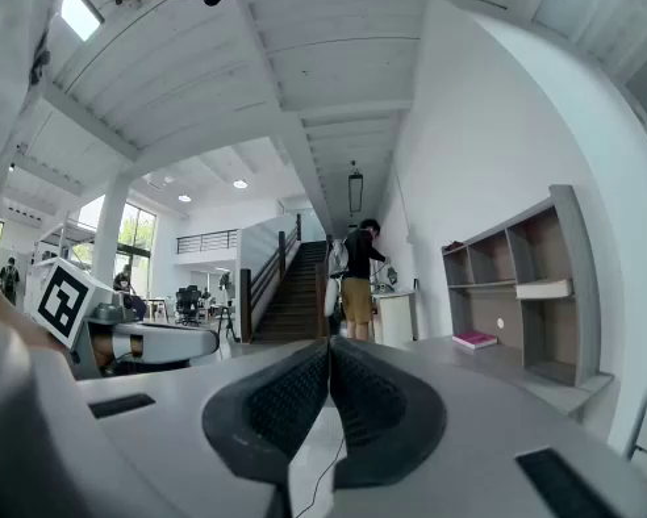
Measured from the camera, the farther of point x=505, y=303 and the pink book near x=476, y=338 is the pink book near x=476, y=338.
The real-world distance between point x=292, y=133 and the pink book near x=476, y=338 is approximately 7.7 ft.
Point x=487, y=368 is at a depth of 2.0 ft.
A string stretched from point x=328, y=129 to point x=293, y=99 would measure 2.0 ft.
Between point x=328, y=129 and point x=293, y=99, the more distant from the lens is point x=328, y=129.
For point x=345, y=97 versus point x=292, y=133, the deeper object is point x=292, y=133.
The camera is separated from point x=442, y=229 by 4.7 ft.
Taking depth into account, point x=442, y=229 and point x=487, y=368 are 3.6 ft apart.
